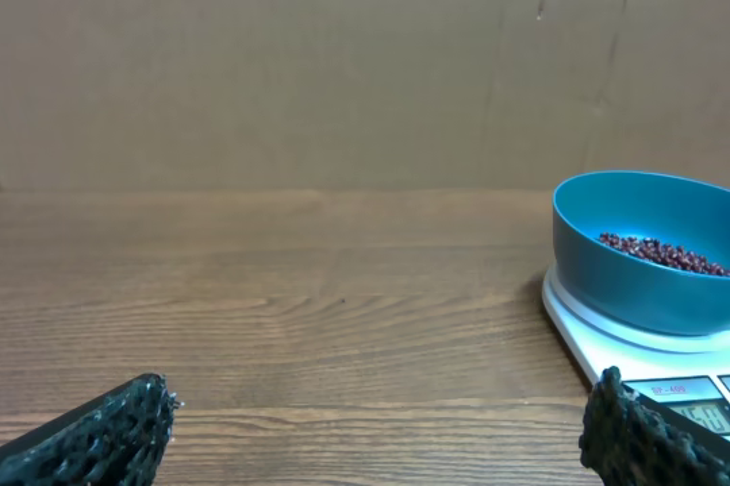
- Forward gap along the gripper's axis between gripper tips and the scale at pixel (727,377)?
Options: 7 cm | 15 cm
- 15 cm
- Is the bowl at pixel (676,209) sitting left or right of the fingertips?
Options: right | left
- right
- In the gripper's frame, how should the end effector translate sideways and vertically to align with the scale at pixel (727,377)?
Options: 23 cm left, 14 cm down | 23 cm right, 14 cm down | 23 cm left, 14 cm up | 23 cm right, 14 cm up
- 23 cm right, 14 cm down
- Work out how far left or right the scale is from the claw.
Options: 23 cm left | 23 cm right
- 23 cm right
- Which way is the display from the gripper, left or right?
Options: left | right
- right
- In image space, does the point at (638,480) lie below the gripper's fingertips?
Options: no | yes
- yes
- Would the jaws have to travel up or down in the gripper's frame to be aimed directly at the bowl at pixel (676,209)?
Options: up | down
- down
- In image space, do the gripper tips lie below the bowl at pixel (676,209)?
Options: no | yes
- yes
